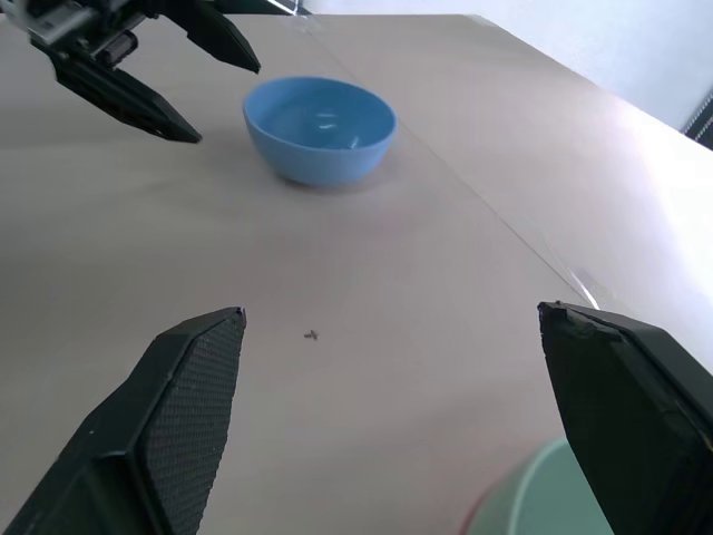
Q: Which of these two is further from the camera: the surface at column 668, row 262, the surface at column 270, row 203?
A: surface at column 668, row 262
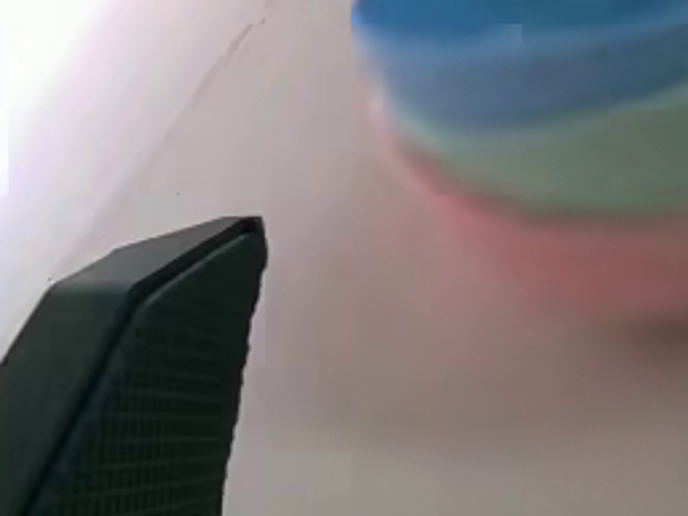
Q: Which of these two is further from the camera: the surface at column 437, row 156, the surface at column 269, row 30?
A: surface at column 269, row 30
